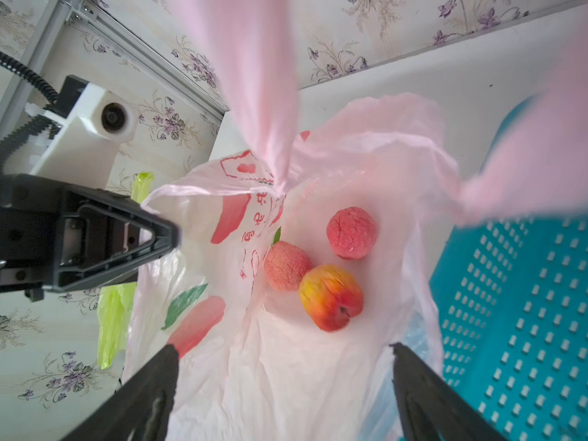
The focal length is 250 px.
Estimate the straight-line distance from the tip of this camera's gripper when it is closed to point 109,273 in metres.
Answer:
0.133

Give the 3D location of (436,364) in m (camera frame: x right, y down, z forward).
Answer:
(0.089, 0.084, 0.160)

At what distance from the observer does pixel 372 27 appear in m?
0.407

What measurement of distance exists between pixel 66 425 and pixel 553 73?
3.566 feet

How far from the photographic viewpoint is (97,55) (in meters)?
0.544

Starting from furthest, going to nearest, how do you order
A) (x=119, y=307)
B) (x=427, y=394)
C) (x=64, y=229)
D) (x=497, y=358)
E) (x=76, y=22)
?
(x=76, y=22)
(x=119, y=307)
(x=497, y=358)
(x=64, y=229)
(x=427, y=394)

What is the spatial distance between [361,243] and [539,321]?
0.158 m

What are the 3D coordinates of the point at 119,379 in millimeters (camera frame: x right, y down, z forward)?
(-488, 414, 670)

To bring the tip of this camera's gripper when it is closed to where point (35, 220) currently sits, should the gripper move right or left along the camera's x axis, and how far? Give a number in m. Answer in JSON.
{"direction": "left", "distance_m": 0.159}

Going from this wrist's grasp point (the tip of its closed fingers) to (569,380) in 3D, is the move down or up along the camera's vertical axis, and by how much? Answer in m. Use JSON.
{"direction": "down", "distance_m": 0.064}

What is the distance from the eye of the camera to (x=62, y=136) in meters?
0.159

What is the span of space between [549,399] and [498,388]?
0.099 feet

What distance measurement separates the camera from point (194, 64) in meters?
0.605

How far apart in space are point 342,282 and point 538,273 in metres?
0.170

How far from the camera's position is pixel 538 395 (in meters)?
0.208

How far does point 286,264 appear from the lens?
0.336m

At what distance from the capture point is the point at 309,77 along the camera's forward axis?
1.750 feet

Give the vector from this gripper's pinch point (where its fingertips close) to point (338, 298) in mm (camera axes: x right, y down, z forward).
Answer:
(51, 28, 174)

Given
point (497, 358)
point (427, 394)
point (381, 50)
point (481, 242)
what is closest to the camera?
point (427, 394)

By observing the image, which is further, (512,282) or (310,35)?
(310,35)

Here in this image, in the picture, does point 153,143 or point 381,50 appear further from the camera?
point 153,143

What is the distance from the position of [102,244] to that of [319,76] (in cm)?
50.4

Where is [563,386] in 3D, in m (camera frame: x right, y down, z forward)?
(0.207, 0.119, 0.202)

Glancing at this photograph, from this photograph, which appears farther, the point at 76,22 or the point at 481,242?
the point at 76,22

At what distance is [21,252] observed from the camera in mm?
145

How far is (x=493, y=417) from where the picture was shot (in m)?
0.219

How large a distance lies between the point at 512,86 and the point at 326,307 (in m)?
0.309
